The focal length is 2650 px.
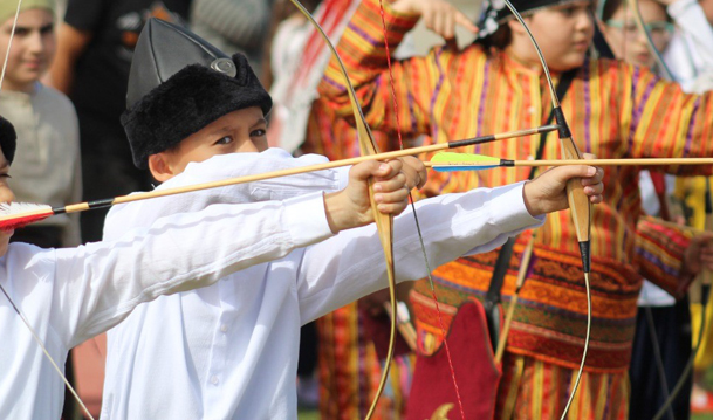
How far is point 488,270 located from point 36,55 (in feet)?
7.84

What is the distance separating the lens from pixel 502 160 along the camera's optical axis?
4287 mm

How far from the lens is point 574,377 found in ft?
21.1

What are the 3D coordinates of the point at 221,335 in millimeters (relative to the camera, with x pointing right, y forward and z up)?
(-250, 4920, -233)

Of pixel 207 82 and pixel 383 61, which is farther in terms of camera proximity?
pixel 383 61

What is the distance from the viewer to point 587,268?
4698 millimetres

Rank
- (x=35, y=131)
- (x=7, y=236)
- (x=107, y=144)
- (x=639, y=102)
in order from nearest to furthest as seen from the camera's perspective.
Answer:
(x=7, y=236)
(x=639, y=102)
(x=35, y=131)
(x=107, y=144)

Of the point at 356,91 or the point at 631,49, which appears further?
the point at 631,49

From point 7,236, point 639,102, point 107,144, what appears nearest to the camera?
point 7,236

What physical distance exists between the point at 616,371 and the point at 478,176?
59 centimetres

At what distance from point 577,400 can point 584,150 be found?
0.61 m

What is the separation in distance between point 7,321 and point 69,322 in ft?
0.38

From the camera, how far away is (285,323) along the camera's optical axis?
501cm

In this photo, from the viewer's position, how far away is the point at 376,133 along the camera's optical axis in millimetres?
8119

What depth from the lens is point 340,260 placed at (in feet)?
16.3

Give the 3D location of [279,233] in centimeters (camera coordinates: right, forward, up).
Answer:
(-13, 441, -4)

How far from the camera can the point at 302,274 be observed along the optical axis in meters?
5.05

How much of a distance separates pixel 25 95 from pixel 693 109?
2.84m

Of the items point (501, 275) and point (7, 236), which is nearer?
point (7, 236)

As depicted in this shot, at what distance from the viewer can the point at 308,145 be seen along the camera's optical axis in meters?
9.70

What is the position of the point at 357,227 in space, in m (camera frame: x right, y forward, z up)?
(0.00, 4.71, -0.03)

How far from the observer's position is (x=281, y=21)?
12.3 meters

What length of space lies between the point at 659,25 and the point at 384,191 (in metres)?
6.38
